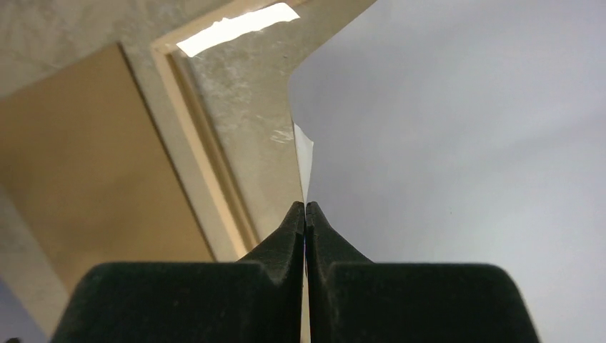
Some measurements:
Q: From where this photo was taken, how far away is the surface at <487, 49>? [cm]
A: About 22.8 cm
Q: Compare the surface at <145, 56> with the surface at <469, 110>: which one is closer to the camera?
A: The surface at <469, 110>
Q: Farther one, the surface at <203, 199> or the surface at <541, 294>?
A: The surface at <203, 199>
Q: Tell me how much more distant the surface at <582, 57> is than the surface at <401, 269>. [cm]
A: About 18.1 cm
